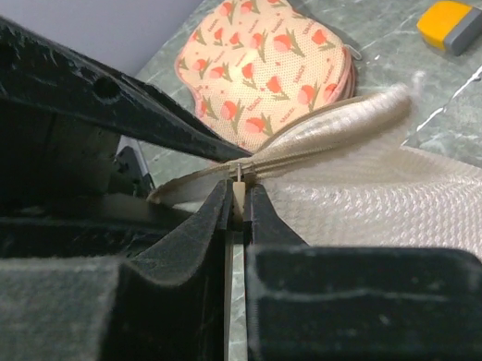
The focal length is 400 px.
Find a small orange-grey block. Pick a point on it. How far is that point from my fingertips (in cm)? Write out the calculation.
Where the fingertips would meet: pixel (243, 191), depth ≈ 14.9 cm
Small orange-grey block: pixel (451, 23), depth ≈ 37.6 cm
Forward = object depth − fingertip depth = 37.6 − 14.9 = 22.7 cm
Right of the fingertips ≈ 18.8 cm
Down from the fingertips ≈ -13.0 cm
Distance = √(forward² + right² + down²) = √(22.7² + 18.8² + (-13.0)²) = 32.2 cm
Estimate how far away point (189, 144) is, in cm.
15.0
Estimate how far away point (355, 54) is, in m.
0.454
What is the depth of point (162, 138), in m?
0.145
